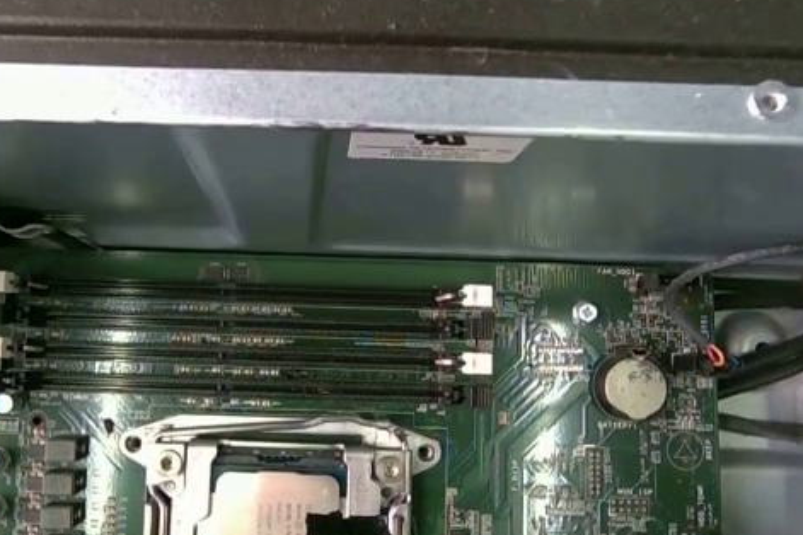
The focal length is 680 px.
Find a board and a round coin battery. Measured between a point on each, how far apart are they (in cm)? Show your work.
Board: pixel (544, 447), depth ~ 21.7 cm
Round coin battery: pixel (629, 382), depth ~ 21.4 cm
Offset in the image plane ~ 3.4 cm
Depth offset = 21.7 - 21.4 = 0.3 cm
Straight-line distance = sqrt(offset in the image plane**2 + depth offset**2) = sqrt(3.4**2 + 0.3**2) = 3.4 cm
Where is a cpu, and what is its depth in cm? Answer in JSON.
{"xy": [263, 520], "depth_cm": 20.7}
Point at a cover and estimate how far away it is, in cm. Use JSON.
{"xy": [171, 462], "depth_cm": 21.1}
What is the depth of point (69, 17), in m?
0.075
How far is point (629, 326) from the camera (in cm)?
22.2
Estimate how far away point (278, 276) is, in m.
0.222
